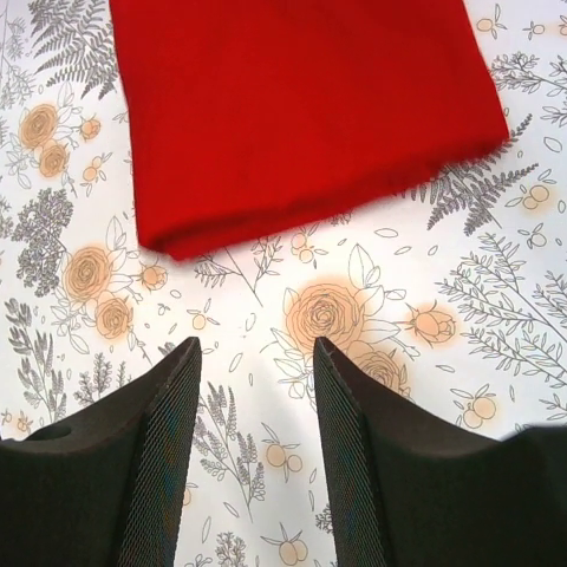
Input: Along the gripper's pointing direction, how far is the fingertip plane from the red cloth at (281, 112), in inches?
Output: ~6.8 in
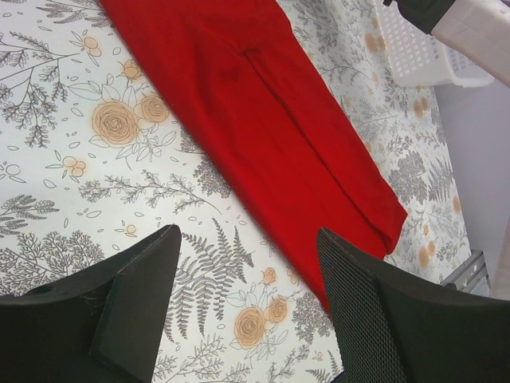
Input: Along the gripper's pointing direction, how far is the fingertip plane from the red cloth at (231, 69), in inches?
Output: ~9.5 in
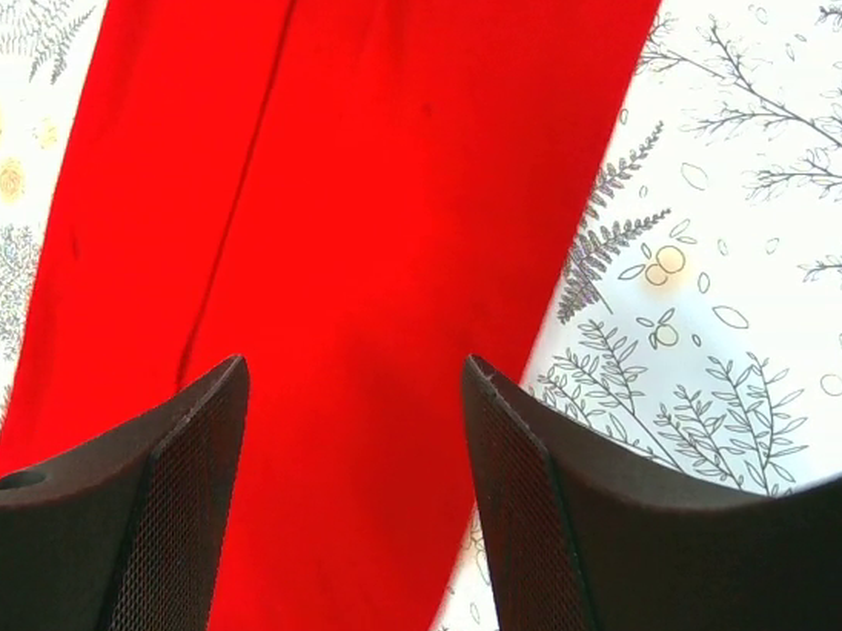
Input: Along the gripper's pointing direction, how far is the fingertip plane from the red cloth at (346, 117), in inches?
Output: ~4.9 in
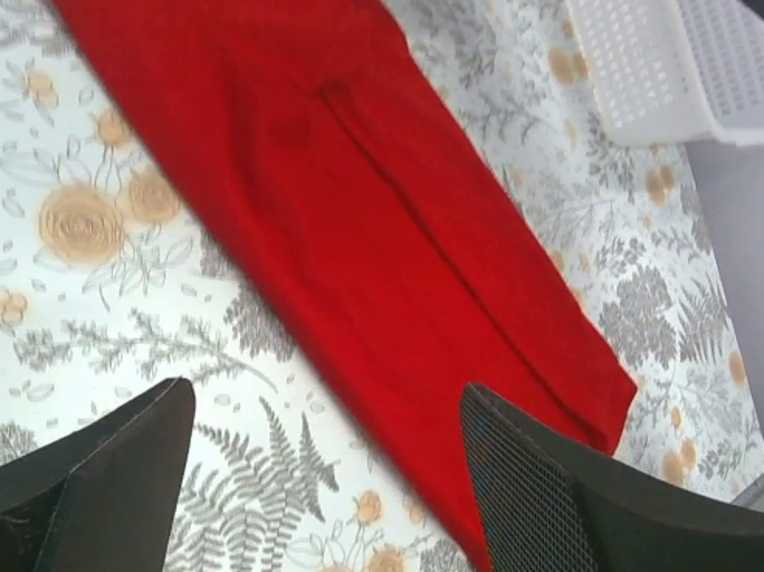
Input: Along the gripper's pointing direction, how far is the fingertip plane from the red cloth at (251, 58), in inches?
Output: ~10.1 in
